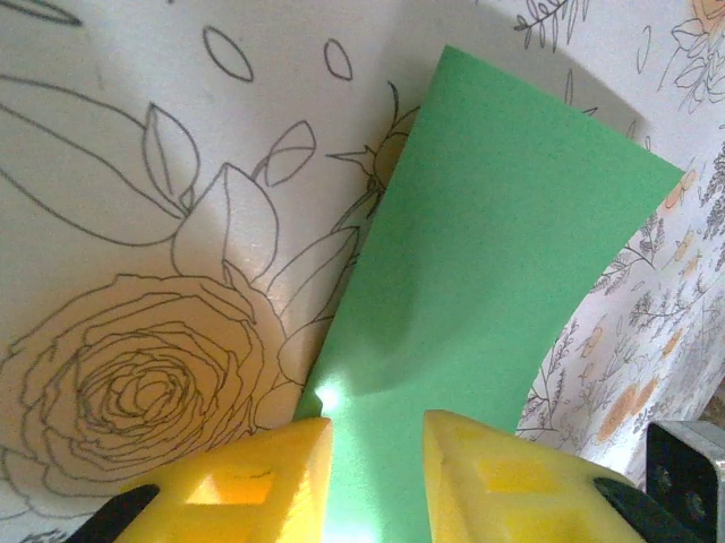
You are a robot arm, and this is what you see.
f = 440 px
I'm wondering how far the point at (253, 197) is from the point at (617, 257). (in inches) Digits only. 5.4
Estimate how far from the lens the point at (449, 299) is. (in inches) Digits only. 3.8
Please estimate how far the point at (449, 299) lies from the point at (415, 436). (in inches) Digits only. 1.6
